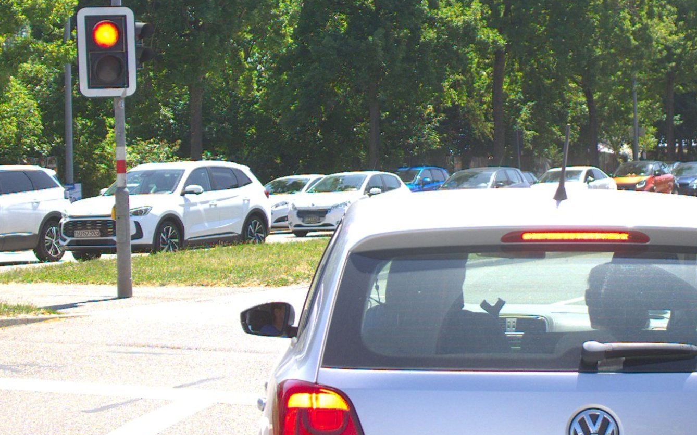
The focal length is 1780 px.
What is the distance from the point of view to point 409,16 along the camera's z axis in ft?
180

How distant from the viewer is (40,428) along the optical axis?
412 inches

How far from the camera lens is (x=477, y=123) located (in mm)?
79355

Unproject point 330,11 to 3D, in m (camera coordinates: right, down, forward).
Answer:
(-0.55, -6.27, 54.58)

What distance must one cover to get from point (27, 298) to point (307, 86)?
35.3 m

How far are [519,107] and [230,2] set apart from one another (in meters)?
26.8

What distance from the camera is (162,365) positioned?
1386 cm

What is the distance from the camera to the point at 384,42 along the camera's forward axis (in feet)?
171

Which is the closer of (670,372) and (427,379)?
(670,372)

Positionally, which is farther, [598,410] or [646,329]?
[646,329]

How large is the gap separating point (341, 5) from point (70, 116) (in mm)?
8970

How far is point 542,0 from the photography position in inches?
2362

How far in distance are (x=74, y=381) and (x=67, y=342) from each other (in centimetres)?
283

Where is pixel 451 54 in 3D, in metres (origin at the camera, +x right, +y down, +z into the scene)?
(3.32, -5.21, 57.44)

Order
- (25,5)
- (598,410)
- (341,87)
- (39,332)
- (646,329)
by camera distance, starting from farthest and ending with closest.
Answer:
(341,87), (25,5), (39,332), (646,329), (598,410)

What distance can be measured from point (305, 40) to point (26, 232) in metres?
20.2

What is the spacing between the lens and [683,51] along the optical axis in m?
78.6

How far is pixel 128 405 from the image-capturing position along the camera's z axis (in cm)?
1152

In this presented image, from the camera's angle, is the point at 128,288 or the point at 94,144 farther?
the point at 94,144

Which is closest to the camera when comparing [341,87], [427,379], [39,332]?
[427,379]

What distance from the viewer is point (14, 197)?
29127 mm

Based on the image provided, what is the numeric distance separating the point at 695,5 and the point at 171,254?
182 feet

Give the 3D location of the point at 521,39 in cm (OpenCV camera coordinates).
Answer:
(545, -559, 5619)
